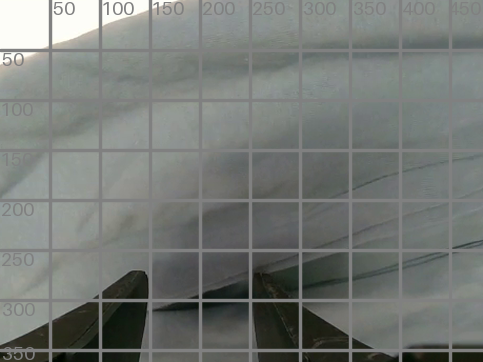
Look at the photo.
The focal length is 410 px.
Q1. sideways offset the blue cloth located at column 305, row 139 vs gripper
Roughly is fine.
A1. Right 4 centimetres.

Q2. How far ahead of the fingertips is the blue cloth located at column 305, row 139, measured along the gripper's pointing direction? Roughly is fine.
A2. 4 centimetres.

